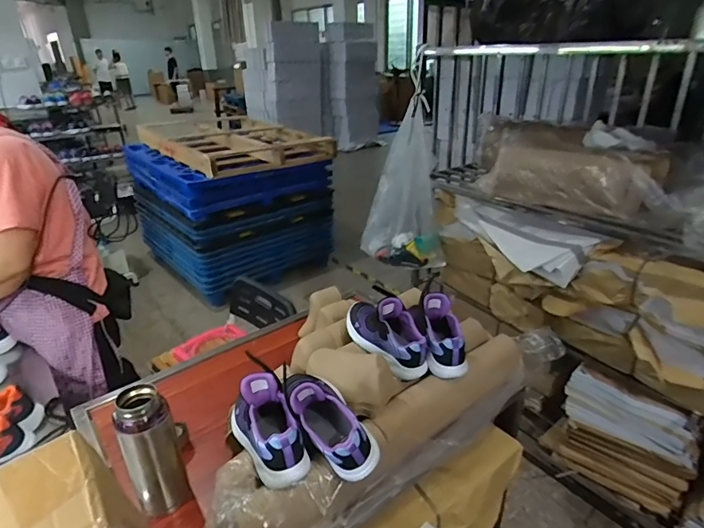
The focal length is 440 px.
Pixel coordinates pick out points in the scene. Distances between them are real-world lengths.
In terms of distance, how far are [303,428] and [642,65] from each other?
1511 mm

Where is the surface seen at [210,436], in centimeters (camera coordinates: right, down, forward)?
(-27.5, 33.7, 86.8)

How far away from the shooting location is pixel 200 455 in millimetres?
856

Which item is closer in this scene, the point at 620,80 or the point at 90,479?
the point at 90,479

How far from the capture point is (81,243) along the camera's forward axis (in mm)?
1182

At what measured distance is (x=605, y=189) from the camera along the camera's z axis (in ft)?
4.212

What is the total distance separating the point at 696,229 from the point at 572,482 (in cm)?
94.6

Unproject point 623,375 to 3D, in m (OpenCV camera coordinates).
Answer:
(0.868, 0.356, 1.406)

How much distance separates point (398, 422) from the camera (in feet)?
2.442

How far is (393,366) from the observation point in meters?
0.828

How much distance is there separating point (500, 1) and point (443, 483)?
1.211m

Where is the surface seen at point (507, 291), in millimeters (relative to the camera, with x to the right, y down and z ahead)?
(573, 103, 1625)

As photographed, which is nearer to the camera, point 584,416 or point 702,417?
point 702,417

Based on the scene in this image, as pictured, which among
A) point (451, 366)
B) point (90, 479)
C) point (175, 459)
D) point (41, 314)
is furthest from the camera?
point (41, 314)

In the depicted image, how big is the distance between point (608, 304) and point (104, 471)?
1.356m

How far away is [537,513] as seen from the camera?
4.941 feet

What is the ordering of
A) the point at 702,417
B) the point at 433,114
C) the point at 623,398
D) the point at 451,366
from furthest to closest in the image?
the point at 433,114 → the point at 623,398 → the point at 702,417 → the point at 451,366

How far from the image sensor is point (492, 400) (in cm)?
97.6

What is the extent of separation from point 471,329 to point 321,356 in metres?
0.422

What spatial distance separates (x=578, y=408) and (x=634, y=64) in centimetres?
112.7

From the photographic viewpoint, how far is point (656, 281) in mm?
1282

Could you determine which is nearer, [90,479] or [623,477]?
[90,479]

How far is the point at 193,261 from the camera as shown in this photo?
2603 mm
